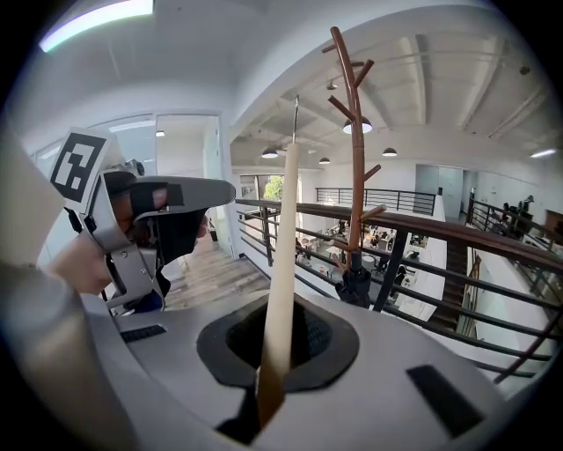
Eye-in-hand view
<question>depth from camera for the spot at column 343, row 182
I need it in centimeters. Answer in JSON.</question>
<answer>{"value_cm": 674.1}</answer>
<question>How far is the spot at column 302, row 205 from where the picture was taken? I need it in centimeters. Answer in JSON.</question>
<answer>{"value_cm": 107.8}</answer>
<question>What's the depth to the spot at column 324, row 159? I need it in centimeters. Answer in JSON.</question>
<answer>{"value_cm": 619.7}</answer>
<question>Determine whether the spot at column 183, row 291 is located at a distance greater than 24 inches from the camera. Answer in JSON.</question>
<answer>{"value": true}</answer>
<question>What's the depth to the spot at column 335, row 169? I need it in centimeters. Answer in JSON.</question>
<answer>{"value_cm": 690.9}</answer>
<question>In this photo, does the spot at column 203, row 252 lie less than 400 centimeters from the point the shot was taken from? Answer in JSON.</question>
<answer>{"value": true}</answer>
